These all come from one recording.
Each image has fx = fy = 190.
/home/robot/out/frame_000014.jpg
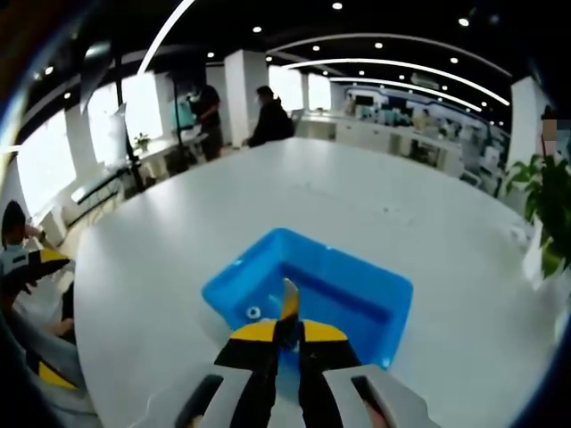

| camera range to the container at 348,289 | 20 cm |
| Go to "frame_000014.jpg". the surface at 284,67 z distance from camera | 350 cm |
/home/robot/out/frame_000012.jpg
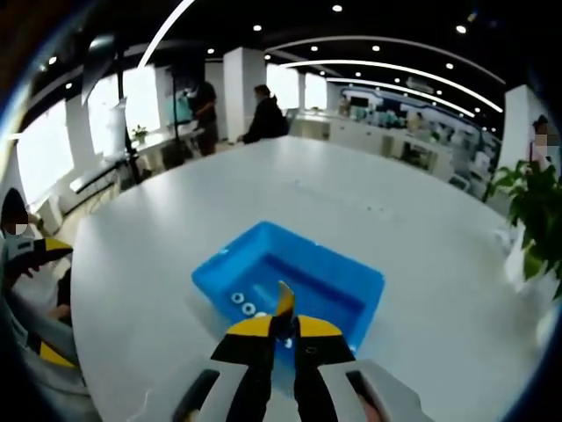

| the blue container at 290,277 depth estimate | 23 cm |
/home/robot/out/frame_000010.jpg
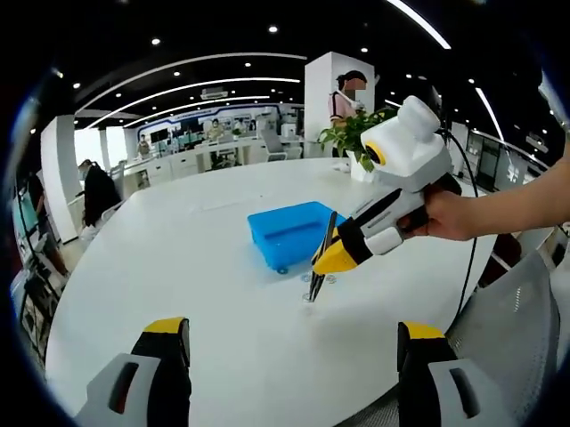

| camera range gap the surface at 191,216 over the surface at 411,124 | 38 cm |
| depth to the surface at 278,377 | 16 cm |
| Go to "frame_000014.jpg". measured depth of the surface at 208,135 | 191 cm |
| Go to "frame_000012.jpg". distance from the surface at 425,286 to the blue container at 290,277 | 21 cm |
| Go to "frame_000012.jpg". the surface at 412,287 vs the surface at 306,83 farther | the surface at 306,83 |
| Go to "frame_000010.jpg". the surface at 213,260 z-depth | 33 cm |
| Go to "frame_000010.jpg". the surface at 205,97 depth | 354 cm |
